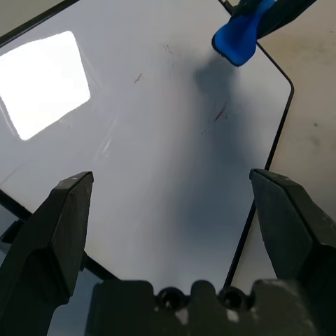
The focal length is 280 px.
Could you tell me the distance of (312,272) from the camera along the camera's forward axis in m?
0.084

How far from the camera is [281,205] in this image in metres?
0.102

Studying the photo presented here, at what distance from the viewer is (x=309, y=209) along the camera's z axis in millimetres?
93

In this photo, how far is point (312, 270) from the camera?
84 mm

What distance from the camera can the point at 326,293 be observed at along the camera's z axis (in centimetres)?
7.9
